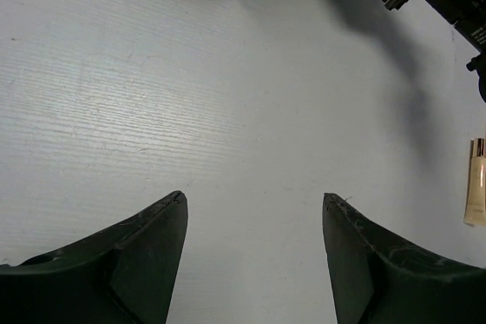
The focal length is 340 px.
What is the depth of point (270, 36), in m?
0.357
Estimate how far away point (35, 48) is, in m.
0.259
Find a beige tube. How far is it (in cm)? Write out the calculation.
Pixel: (476, 210)
Edge pixels: (476, 139), (476, 224)
Apparent size = 224 - 139 = 85 px
True size ≈ 12.5 cm
Distance = focal length × true size / apparent size = 340 × 12.5 / 85 = 50.0 cm
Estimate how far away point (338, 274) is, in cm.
11.5
